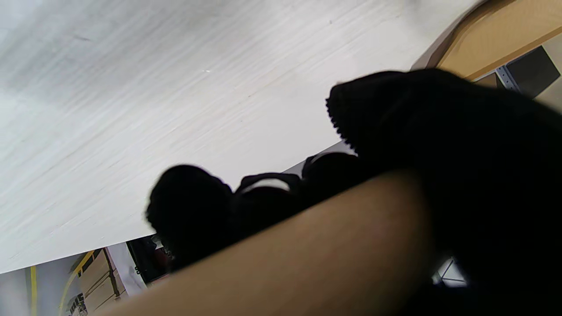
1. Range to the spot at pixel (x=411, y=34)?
It's roughly 8.5 inches from the lens.
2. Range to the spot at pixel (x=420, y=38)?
It's roughly 9.0 inches from the lens.
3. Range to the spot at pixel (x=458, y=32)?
It's roughly 9.4 inches from the lens.
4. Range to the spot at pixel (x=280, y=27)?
It's roughly 5.7 inches from the lens.
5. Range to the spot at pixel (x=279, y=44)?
It's roughly 6.3 inches from the lens.
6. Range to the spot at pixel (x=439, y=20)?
It's roughly 8.2 inches from the lens.
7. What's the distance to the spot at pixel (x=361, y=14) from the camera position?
Estimated at 6.4 inches.
